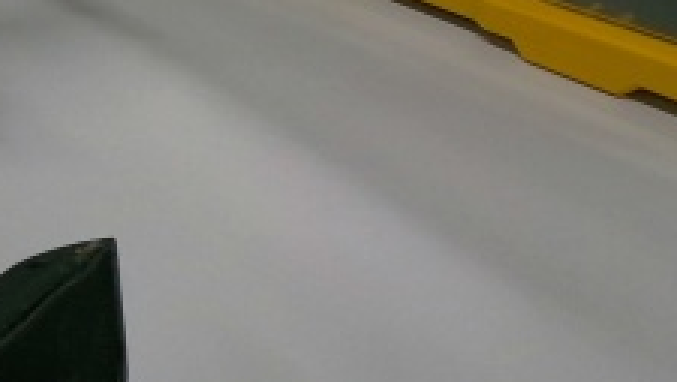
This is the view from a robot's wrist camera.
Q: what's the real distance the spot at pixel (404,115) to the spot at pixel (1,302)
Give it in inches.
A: The distance is about 8.7 in.
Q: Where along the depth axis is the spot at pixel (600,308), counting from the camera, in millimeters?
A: 193 mm.
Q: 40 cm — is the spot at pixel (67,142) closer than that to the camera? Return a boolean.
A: true
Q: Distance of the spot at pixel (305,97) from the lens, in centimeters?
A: It's about 29.5 cm away.
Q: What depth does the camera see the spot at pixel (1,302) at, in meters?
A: Roughly 0.072 m from the viewpoint.
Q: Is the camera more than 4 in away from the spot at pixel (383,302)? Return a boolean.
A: true
